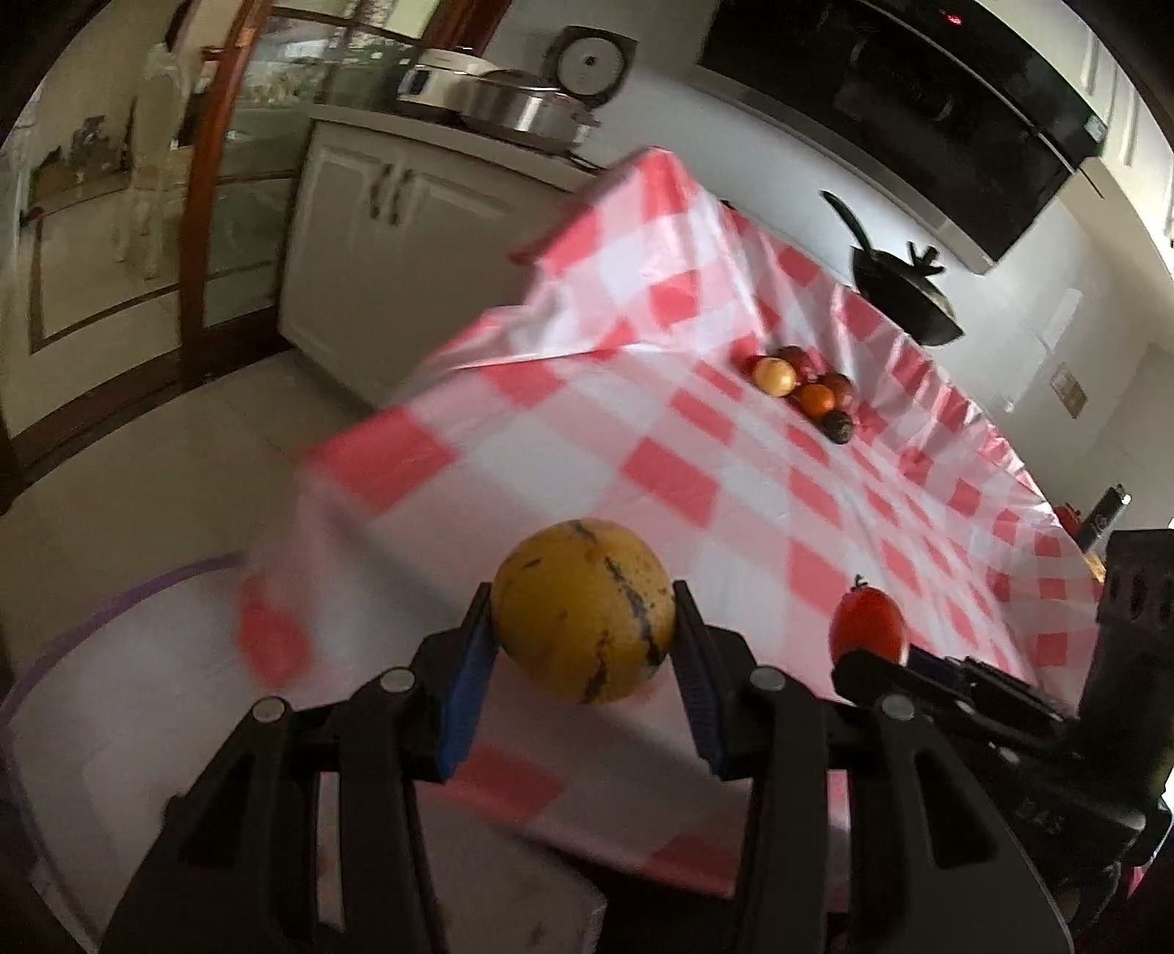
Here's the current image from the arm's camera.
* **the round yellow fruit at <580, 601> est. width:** 4.3cm
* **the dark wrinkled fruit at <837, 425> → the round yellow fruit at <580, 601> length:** 50.6cm
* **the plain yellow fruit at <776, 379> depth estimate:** 46.7cm
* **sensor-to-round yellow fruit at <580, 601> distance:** 9.1cm
